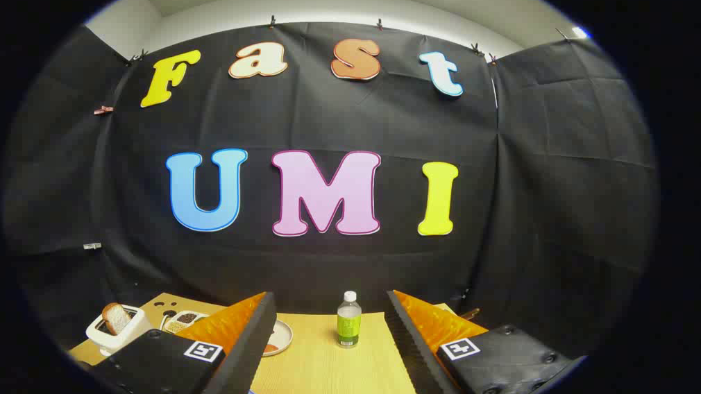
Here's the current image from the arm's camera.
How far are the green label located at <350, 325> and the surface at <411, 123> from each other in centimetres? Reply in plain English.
The 3D distance between the green label located at <350, 325> and the surface at <411, 123> comes to 77.8 cm.
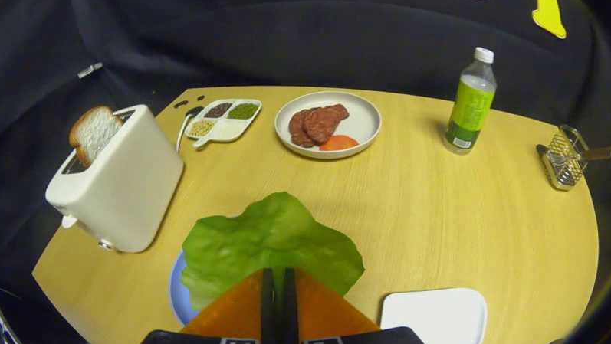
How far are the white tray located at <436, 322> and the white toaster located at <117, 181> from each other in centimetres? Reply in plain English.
The 3D distance between the white tray located at <436, 322> and the white toaster located at <117, 181> comes to 45.2 cm.
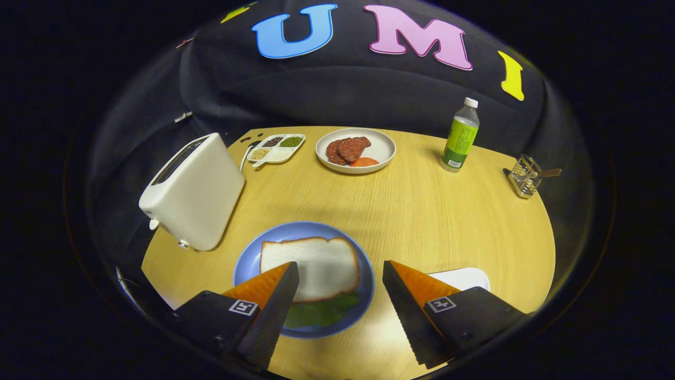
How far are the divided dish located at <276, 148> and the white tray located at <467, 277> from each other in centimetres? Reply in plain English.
The 3D distance between the divided dish located at <276, 148> and the white tray located at <467, 277> comes to 57.5 cm.
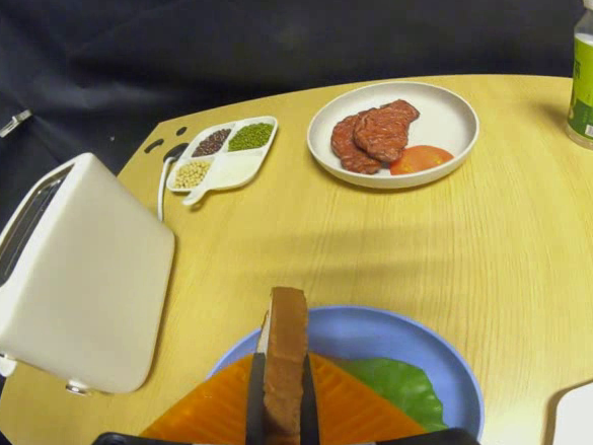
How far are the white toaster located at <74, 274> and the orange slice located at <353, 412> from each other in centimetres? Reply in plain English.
The 3D distance between the white toaster located at <74, 274> and the orange slice located at <353, 412> comes to 23.0 cm.
